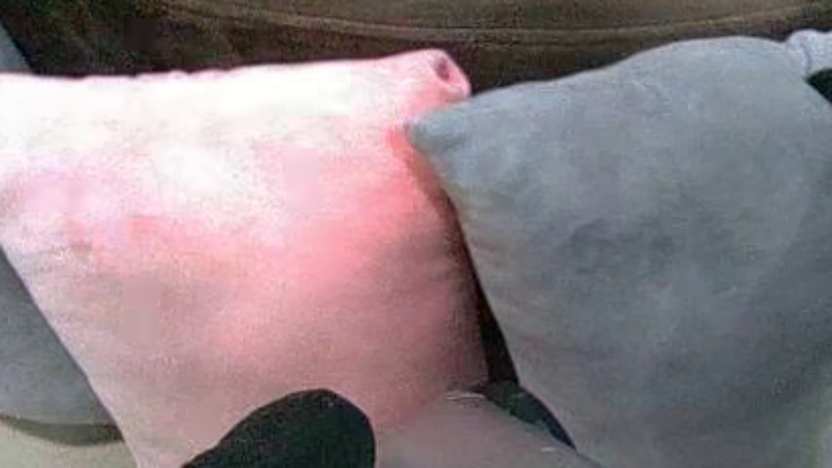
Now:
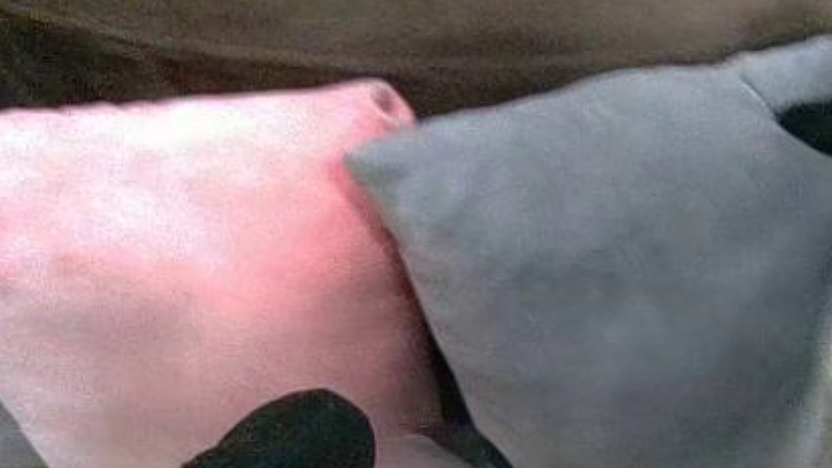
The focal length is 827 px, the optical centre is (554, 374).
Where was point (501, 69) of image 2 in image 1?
[555, 39]
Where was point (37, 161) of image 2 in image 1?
[112, 125]
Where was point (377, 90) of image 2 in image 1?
[436, 60]
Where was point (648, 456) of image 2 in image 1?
[690, 423]
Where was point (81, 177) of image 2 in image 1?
[154, 141]
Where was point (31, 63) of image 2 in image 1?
[105, 32]
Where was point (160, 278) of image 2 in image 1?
[227, 240]
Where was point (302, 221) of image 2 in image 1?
[363, 186]
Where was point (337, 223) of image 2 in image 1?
[397, 189]
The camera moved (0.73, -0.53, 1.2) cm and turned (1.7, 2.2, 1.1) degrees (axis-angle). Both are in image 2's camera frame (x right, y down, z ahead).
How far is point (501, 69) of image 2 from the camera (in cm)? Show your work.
In image 1: (555, 39)
Lens distortion: small
With the camera's turn undone = (555, 39) rotated by (-1.7, -2.2, -1.1) degrees = (517, 67)
Disparity in x = 517 − 501 = 16 px
Pixels from centre = 517 − 554 = -37 px
Depth = (focal length × move right − pixels from centre × move ahead) / disparity = (827 × 0.73 − (-37) × 1.2) / 16 = (603.71 − (-44.4)) / 16 = 648.11 / 16 = 40.5 cm
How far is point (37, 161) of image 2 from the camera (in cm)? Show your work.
In image 1: (112, 125)
Lens distortion: small
With the camera's turn undone = (112, 125) rotated by (-1.7, -2.2, -1.1) degrees = (70, 155)
Disparity in x = 70 − 37 = 33 px
Pixels from centre = 70 − 554 = -484 px
Depth = (focal length × move right − pixels from centre × move ahead) / disparity = (827 × 0.73 − (-484) × 1.2) / 33 = (603.71 − (-580.8)) / 33 = 1184.51 / 33 = 35.9 cm
